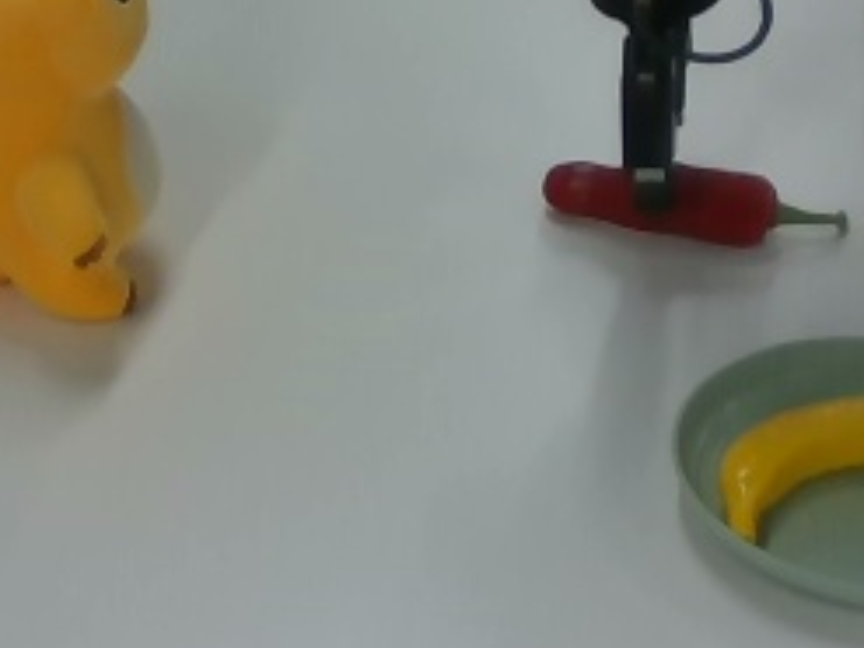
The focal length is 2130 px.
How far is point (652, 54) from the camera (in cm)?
118.0
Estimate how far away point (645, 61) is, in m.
1.175
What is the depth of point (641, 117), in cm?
117.2
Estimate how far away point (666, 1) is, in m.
1.160
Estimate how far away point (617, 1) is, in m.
1.172
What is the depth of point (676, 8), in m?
1.163
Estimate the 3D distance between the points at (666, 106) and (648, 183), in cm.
6.7
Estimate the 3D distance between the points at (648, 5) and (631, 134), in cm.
7.1
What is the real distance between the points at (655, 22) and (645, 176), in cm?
9.4
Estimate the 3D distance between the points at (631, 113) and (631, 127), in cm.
0.9
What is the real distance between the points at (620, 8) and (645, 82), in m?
0.045
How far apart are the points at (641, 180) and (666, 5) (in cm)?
10.8
